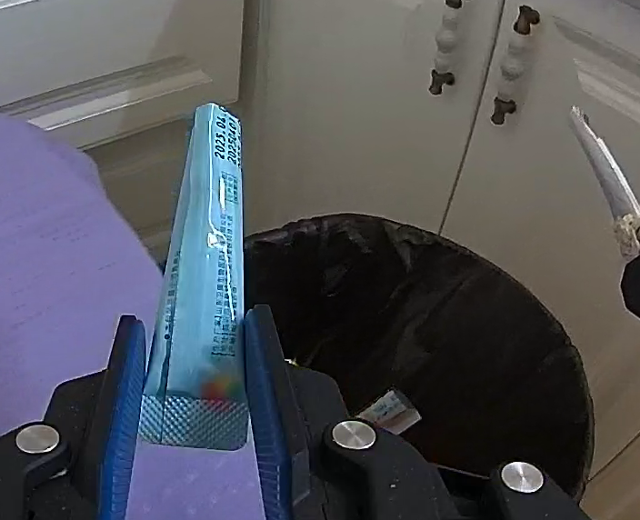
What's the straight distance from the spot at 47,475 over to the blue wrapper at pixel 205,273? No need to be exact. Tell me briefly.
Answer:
The distance is about 6 cm.
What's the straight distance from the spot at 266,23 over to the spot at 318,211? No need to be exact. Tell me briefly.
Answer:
The distance is about 27 cm.
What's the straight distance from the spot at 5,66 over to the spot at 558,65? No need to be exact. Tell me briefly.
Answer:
The distance is about 55 cm.
